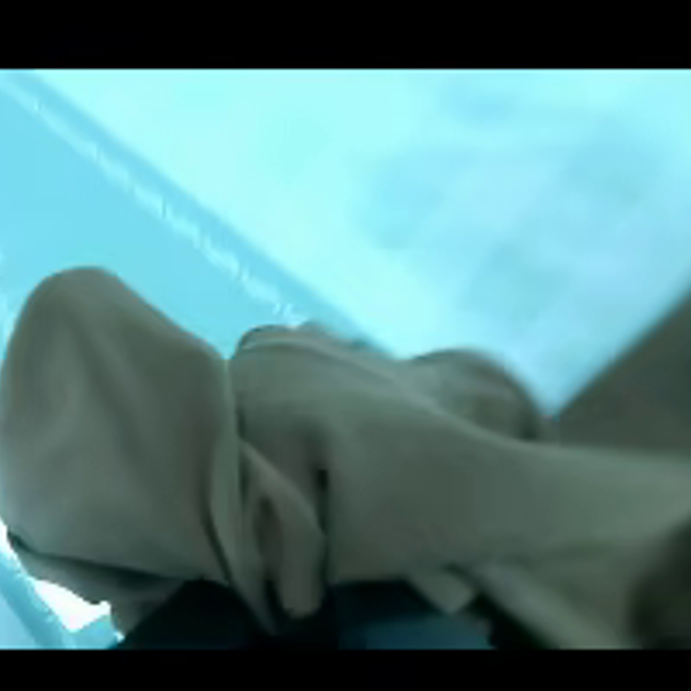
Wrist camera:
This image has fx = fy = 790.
**Question:** please estimate depth for the spot at (347,177)
**Answer:** The camera's distance to the spot at (347,177) comes out to 41.0 cm.

**Question:** How much distance separates the camera from the spot at (174,108)?
**Answer:** From where the picture was taken, the spot at (174,108) is about 46.5 cm away.

**Question:** Is the spot at (1,561) farther from the camera than the spot at (378,247)?
**Answer:** Yes

**Question:** Tell me the distance from the viewpoint to the spot at (309,285).
**Answer:** The range from the camera to the spot at (309,285) is 40.9 cm.

**Question:** Need the farther of the spot at (1,312) and the spot at (378,326) from the camera.
**Answer:** Looking at the spot at (1,312) and the spot at (378,326), the one further back is the spot at (1,312).

**Question:** In the actual world, the spot at (378,247) is how far from the spot at (174,108)?
**Answer:** The distance from the spot at (378,247) to the spot at (174,108) is 16.1 cm.

**Question:** How far from the spot at (309,285) is the spot at (1,561)?
**Answer:** Going straight from the spot at (1,561) to the spot at (309,285) covers 26.1 cm.

